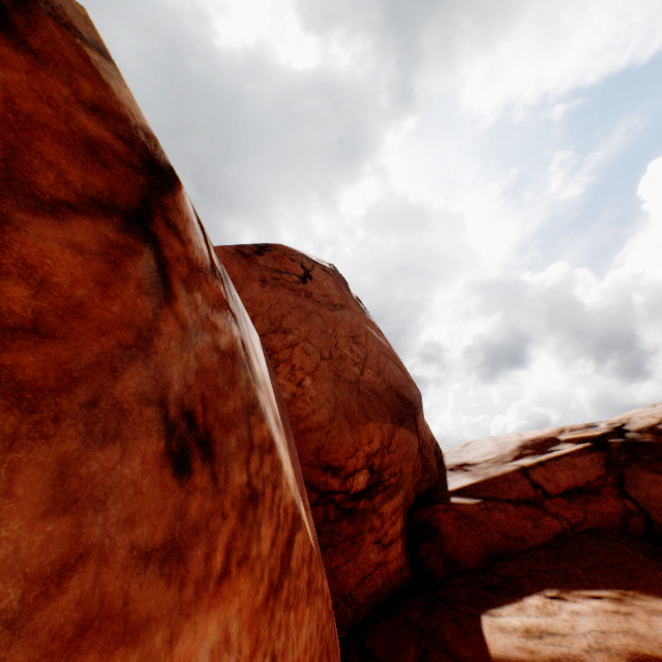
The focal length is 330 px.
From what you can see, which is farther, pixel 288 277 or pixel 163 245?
pixel 288 277

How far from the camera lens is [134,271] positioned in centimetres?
150

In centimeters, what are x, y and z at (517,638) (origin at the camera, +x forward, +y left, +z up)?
(653, -368, -607)

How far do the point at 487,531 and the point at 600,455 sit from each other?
5007mm

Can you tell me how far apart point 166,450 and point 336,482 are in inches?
299

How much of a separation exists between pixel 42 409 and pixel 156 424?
49cm

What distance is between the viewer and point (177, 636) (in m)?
1.41

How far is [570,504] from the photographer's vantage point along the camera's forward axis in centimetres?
1012

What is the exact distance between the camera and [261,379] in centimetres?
319

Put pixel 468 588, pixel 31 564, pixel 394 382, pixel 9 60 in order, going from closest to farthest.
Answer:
pixel 31 564, pixel 9 60, pixel 468 588, pixel 394 382

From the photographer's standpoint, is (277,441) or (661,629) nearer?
(277,441)

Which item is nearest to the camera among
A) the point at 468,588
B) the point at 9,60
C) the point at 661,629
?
the point at 9,60

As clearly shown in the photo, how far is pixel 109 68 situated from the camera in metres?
1.95

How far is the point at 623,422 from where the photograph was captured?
487 inches

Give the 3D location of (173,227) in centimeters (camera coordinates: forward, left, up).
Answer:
(183, 87, 58)

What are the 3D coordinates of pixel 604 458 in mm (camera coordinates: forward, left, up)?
(11000, -9092, -4245)

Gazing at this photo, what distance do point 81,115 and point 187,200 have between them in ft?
1.96

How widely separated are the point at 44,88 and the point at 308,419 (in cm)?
734

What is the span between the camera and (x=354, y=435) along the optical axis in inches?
339

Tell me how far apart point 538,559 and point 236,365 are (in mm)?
10521

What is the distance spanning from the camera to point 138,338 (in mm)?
1453

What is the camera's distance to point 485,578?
8328 millimetres

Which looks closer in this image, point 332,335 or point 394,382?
point 332,335
